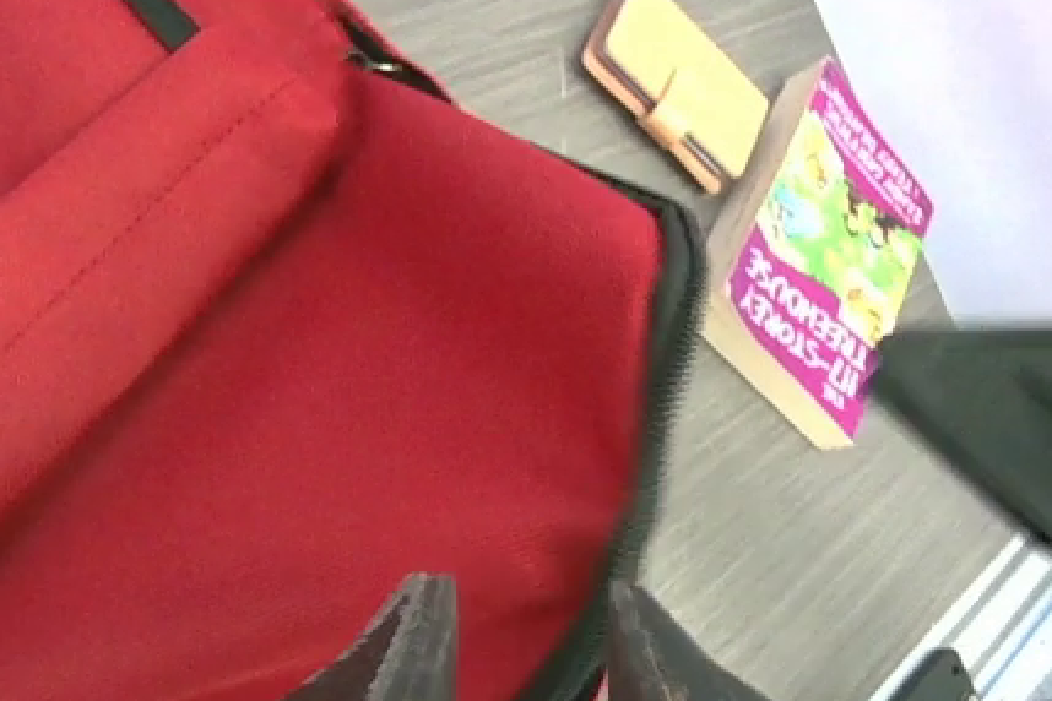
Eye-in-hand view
Would swinging the camera left bring the purple paperback located at (820, 253) closer to the middle of the image?
A. yes
B. no
=> B
Which of the tan notebook located at (678, 79) or the purple paperback located at (820, 253) sits with a smaller gap to the image's lower border?
A. the tan notebook
B. the purple paperback
=> B
